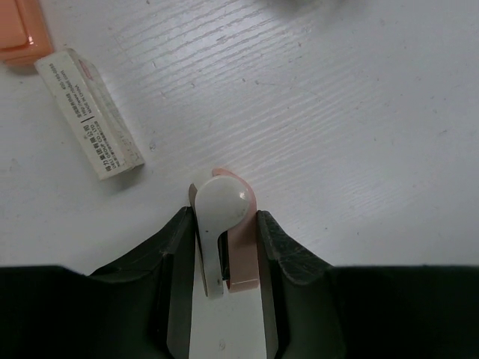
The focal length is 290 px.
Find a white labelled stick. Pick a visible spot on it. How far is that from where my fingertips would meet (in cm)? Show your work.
Where the fingertips would meet: at (229, 215), depth: about 14.9 cm
White labelled stick: at (93, 116), depth: about 12.2 cm
Forward = object depth - fingertip depth = 12.2 - 14.9 = -2.7 cm
Right of the fingertips: about -5.6 cm
Down from the fingertips: about -4.5 cm
Total distance = sqrt(forward^2 + right^2 + down^2) = sqrt((-2.7)^2 + (-5.6)^2 + (-4.5)^2) = 7.7 cm
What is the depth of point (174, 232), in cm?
10.9
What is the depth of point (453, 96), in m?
0.176
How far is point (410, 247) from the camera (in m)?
0.185
